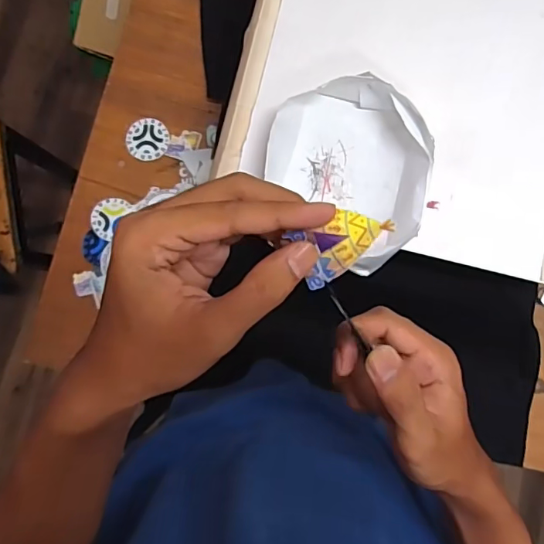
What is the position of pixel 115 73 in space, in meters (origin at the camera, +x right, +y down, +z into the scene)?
(-0.213, -0.276, 0.699)

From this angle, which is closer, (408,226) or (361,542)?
(361,542)

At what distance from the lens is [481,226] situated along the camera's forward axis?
519 millimetres

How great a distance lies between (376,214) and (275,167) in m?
0.118

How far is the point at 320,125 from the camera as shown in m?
0.530

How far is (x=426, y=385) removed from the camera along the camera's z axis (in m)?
0.289

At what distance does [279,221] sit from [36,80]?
1622 millimetres

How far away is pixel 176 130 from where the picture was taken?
2.303ft

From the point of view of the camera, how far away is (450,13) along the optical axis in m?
0.528

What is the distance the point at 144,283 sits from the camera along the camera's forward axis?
0.789 ft

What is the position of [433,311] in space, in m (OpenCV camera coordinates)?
(0.231, 0.055, 0.695)

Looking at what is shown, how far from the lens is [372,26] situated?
0.536 meters

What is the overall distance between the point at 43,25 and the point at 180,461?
1.581 m

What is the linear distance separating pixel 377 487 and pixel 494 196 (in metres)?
0.322

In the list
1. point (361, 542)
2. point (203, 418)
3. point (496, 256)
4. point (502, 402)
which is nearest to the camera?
point (361, 542)

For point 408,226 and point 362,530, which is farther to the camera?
point 408,226

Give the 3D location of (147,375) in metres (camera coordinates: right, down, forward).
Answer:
(-0.057, 0.047, 0.252)

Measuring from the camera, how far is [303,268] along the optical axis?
0.246 meters

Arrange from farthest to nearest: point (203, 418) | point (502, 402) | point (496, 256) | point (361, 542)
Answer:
point (502, 402)
point (496, 256)
point (203, 418)
point (361, 542)

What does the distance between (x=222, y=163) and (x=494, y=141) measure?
0.303m

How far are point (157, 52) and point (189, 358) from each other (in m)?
0.586

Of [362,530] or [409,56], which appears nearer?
[362,530]

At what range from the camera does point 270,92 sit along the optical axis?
0.537 m
